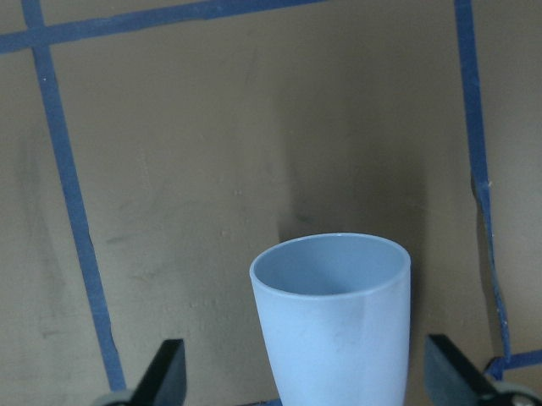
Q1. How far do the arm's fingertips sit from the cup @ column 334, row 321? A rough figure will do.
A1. 2 centimetres.

